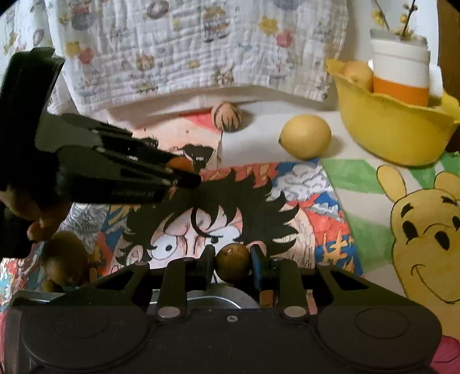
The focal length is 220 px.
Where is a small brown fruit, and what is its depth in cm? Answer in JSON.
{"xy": [233, 257], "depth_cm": 12.9}
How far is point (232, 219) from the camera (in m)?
0.207
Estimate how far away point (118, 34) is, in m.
0.225
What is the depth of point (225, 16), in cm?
22.3
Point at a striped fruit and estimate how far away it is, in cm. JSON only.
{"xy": [226, 114], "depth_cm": 31.1}
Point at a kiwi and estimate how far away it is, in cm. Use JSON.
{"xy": [64, 257], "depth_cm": 16.0}
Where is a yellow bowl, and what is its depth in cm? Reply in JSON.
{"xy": [404, 134], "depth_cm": 17.0}
